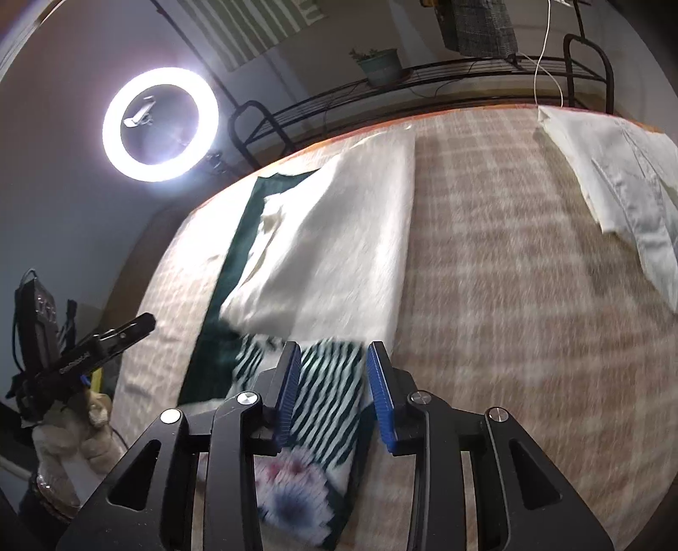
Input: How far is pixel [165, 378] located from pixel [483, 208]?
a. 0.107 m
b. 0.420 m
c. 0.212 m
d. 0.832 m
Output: b
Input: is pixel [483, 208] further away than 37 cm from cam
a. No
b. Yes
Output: a
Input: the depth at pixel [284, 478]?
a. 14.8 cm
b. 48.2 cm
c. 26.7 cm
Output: a
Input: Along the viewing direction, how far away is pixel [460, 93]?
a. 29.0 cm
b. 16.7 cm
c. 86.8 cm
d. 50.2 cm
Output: c
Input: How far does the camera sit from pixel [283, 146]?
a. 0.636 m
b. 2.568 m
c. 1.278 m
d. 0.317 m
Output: c
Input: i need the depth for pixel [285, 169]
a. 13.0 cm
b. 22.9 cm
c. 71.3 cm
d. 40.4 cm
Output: d
